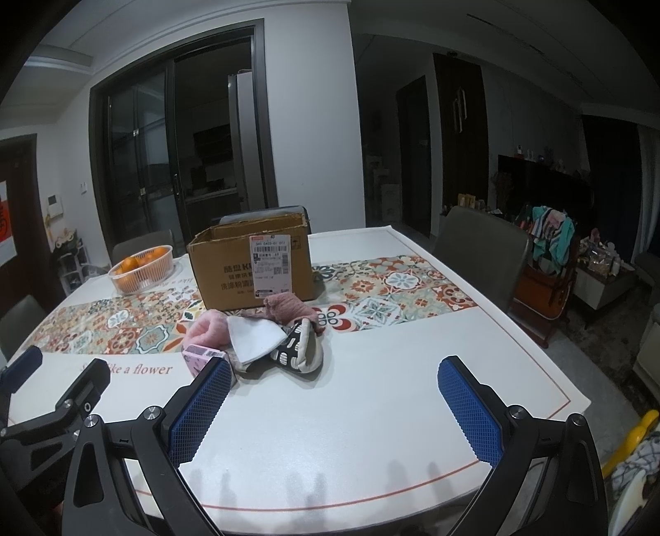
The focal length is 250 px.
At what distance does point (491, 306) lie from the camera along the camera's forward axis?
0.412 m

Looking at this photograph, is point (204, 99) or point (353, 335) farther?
point (204, 99)

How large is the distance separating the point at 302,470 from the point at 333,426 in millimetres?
64

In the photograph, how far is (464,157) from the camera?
7.388 feet

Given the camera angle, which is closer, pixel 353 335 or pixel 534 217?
pixel 353 335

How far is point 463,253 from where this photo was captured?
60.6cm

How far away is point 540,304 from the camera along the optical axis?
1126 mm

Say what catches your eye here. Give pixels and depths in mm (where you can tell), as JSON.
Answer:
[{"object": "open cardboard box", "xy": [250, 262], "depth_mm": 441}, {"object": "white cloth", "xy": [254, 335], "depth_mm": 350}, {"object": "pink fluffy band", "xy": [206, 329]}, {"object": "black-and-white patterned mitt", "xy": [298, 345], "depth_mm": 307}, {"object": "pink tissue box", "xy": [199, 358], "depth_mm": 289}, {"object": "dusty-pink cloth", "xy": [288, 309], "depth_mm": 376}]

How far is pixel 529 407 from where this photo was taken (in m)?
0.221

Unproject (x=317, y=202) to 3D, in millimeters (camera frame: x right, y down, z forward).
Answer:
(-106, -540, 1628)

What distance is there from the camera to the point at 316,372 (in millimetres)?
330

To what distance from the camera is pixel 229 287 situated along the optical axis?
457 mm

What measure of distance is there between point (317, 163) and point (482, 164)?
2039mm

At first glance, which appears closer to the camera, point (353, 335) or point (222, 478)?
point (222, 478)

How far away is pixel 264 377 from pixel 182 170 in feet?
13.165

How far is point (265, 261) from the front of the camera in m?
0.444

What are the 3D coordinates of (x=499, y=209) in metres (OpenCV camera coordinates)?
(1.881, -0.851, 2.360)

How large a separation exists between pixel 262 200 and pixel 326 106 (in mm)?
773
